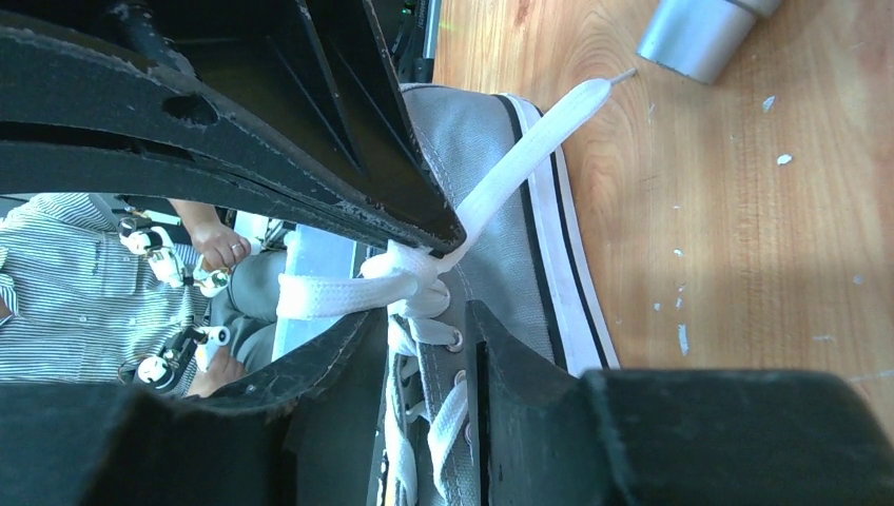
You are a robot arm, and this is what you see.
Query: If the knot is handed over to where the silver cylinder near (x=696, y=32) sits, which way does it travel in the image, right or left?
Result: right
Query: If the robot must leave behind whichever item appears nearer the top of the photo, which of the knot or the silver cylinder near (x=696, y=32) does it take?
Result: the knot
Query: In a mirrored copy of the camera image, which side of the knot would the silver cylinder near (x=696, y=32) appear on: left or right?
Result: left
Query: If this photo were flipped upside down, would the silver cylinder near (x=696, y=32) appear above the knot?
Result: no
